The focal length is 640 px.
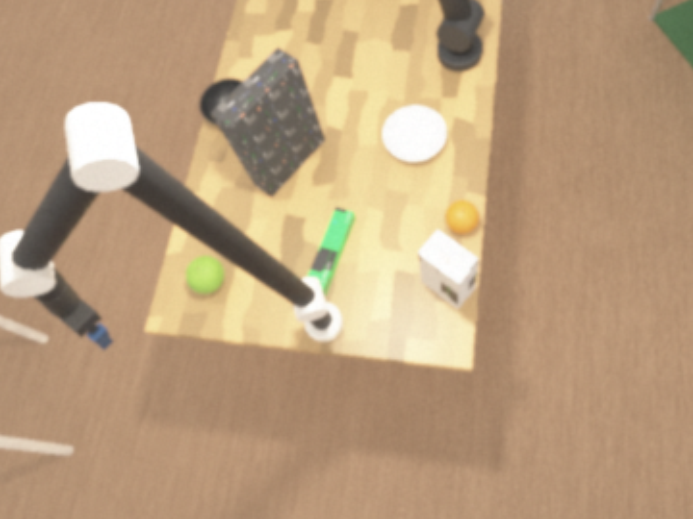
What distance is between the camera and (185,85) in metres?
2.445

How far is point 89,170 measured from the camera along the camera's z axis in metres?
0.616

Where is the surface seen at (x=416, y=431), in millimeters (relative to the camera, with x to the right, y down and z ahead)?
(206, 498, 1890)

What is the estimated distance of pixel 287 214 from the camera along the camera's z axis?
4.882 ft

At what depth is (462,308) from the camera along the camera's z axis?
1352mm

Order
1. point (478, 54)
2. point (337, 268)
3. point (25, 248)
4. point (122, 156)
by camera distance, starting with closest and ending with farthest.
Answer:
point (122, 156) < point (25, 248) < point (337, 268) < point (478, 54)

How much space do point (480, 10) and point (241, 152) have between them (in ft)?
2.109

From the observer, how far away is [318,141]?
4.974 ft

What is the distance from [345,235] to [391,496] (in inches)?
33.33

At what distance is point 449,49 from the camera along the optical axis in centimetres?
149.5

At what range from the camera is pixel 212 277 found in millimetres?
1391

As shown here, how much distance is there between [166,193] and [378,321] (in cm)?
73.4

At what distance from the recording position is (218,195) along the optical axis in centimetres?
153.2

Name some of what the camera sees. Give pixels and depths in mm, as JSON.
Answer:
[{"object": "box", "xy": [332, 247], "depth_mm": 1401}, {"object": "bowl", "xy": [414, 133], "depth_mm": 1508}]

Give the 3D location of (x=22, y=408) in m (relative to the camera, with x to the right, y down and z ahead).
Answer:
(-1.012, 0.463, 2.095)

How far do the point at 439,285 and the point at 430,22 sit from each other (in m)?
0.739

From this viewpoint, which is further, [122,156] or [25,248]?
[25,248]
